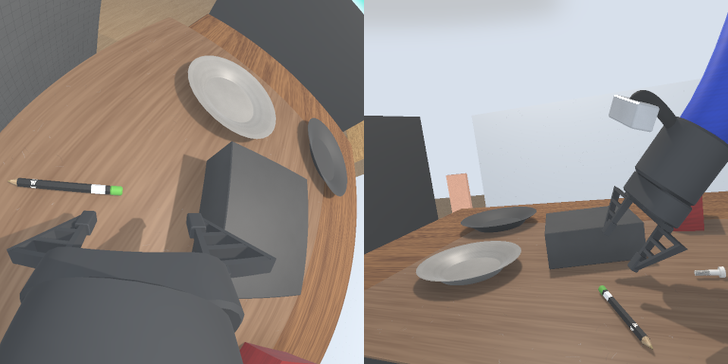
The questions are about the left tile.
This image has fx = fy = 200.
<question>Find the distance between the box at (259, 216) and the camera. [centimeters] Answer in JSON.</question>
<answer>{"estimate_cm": 15.3}</answer>
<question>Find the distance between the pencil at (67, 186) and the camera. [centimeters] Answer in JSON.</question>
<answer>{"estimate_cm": 14.1}</answer>
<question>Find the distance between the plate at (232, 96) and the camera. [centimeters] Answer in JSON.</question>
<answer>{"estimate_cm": 25.1}</answer>
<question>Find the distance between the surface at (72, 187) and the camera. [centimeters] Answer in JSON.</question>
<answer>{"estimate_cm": 14.2}</answer>
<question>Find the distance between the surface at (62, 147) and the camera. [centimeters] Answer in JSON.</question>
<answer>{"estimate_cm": 15.4}</answer>
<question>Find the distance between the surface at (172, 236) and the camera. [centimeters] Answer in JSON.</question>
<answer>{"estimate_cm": 17.1}</answer>
